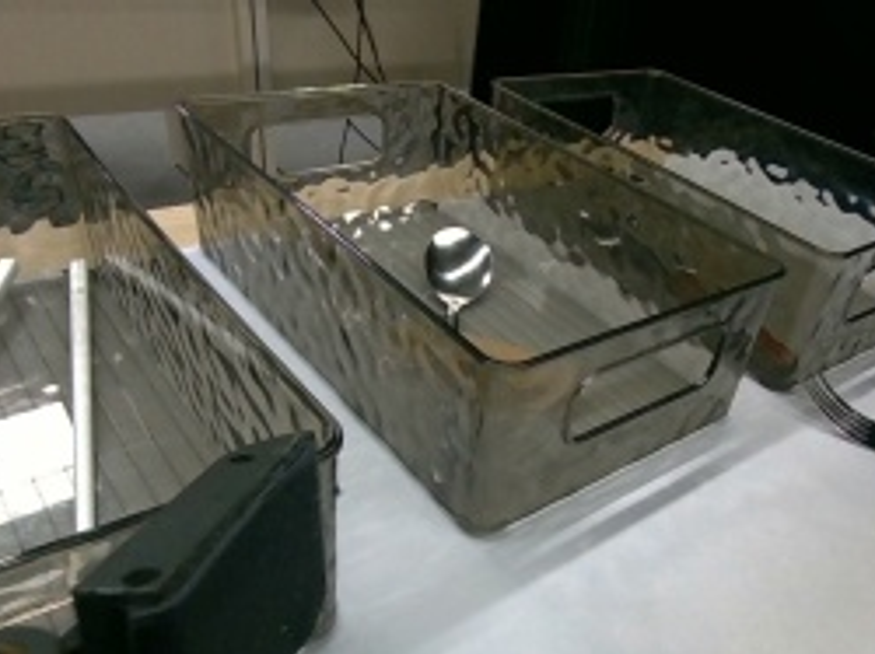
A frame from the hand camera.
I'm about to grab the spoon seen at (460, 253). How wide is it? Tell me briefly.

The spoon seen at (460, 253) measures 0.032 m across.

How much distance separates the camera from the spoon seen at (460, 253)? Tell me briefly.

The camera sees the spoon seen at (460, 253) at a depth of 0.390 m.

